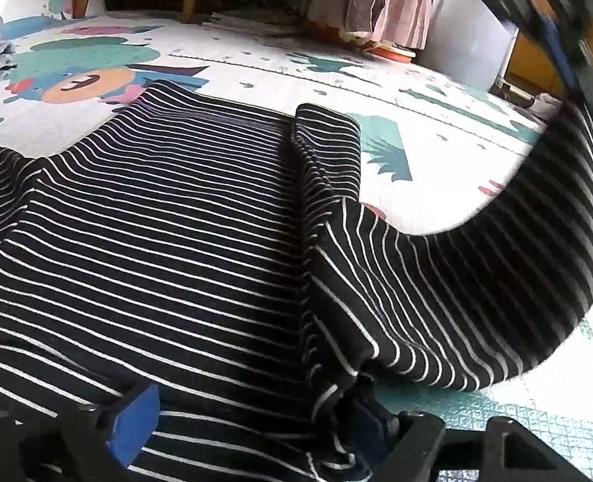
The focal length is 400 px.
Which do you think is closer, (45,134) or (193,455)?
(193,455)

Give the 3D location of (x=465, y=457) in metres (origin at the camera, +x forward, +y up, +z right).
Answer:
(0.077, -0.046, 0.040)

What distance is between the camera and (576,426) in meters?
0.196

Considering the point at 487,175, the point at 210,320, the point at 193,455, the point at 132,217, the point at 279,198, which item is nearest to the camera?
the point at 193,455

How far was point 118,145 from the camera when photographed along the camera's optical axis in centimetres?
31.4

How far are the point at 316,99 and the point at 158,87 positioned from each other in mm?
236

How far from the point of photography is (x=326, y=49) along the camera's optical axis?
0.985 meters

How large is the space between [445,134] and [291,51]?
0.434 m

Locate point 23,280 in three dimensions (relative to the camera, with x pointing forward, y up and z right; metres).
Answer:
(0.176, -0.017, -0.140)

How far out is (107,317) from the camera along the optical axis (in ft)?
0.571

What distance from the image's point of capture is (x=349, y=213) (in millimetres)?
252

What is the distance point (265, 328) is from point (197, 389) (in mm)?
48

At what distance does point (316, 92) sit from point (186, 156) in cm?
34.6

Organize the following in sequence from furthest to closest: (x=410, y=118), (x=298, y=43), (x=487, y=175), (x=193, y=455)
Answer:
(x=298, y=43), (x=410, y=118), (x=487, y=175), (x=193, y=455)

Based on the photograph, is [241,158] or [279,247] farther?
[241,158]

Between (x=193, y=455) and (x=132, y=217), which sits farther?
(x=132, y=217)

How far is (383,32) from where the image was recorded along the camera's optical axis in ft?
2.829

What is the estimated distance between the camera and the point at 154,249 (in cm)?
22.0

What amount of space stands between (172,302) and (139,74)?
460 millimetres

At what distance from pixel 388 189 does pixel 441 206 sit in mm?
55

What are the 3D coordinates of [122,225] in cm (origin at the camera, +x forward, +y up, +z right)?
(23.1, 1.1, -10.4)

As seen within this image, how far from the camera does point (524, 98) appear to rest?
124.7 centimetres

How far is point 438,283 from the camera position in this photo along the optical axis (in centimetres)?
22.1
